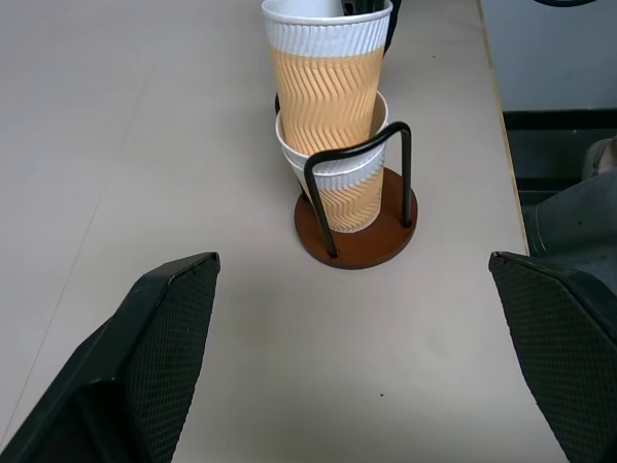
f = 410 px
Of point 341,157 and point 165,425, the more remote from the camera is point 341,157.
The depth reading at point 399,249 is 31.7 cm.
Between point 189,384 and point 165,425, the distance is 1.2 cm.
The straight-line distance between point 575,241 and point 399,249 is 33.3 cm.
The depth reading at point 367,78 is 22.1 cm.
